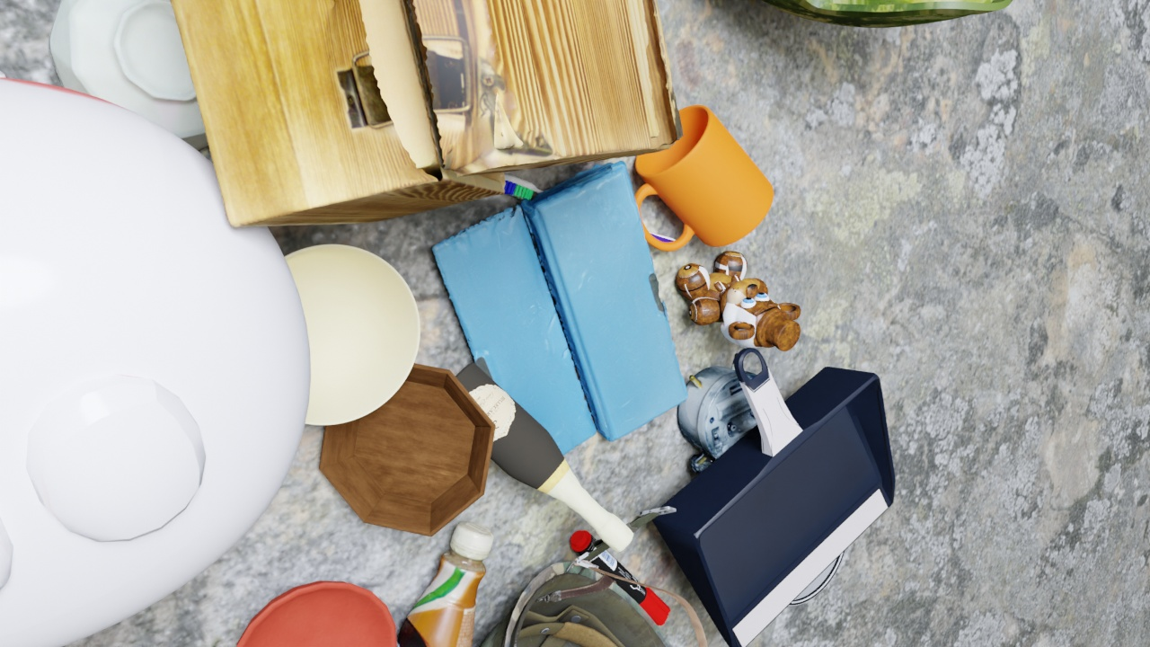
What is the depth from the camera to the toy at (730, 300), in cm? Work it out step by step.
Opposite edges: (690, 263), (786, 351)
Real span parallel to the image plane ≈ 11.6 cm
Span in pixels = √((786 - 690)² + (351 - 263)²) = 130 px
Focal length ≈ 820 px
Depth = focal length × real span / span in pixels = 820 × 11.6 / 130 = 73.2 cm
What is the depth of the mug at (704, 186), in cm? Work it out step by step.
Opposite edges: (704, 105), (705, 244)
Real span parallel to the image plane ≈ 11.8 cm
Span in pixels = √((705 - 704)² + (244 - 105)²) = 139 px
Depth = focal length × real span / span in pixels = 820 × 11.8 / 139 = 69.6 cm
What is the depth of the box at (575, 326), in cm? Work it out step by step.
Opposite edges: (525, 202), (620, 439)
Real span parallel to the image plane ≈ 21.2 cm
Span in pixels = √((620 - 525)² + (439 - 202)²) = 255 px
Depth = focal length × real span / span in pixels = 820 × 21.2 / 255 = 68.2 cm
